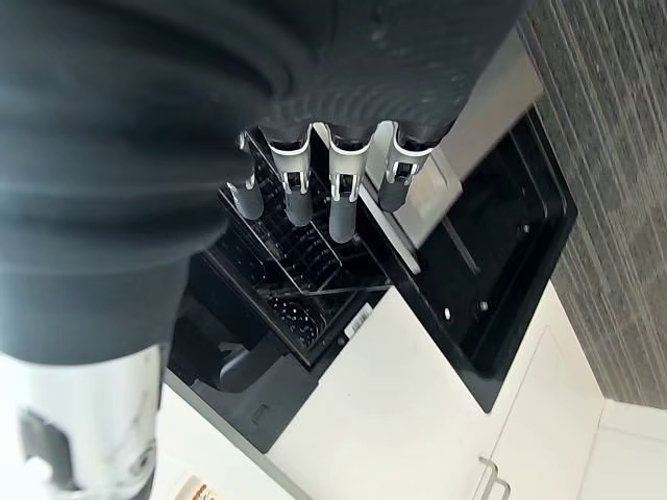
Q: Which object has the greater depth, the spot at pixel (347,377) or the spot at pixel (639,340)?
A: The farther one is the spot at pixel (639,340).
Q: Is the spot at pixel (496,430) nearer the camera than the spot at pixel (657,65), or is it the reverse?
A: The nearer one is the spot at pixel (657,65).
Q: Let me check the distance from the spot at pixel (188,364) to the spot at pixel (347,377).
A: Approximately 22.7 centimetres.
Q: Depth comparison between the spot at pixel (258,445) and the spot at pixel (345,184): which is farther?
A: It would be the spot at pixel (258,445).
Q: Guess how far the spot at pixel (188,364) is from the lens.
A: Somewhere near 33.2 centimetres.
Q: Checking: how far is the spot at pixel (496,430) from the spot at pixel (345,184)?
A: Somewhere around 74.8 centimetres.
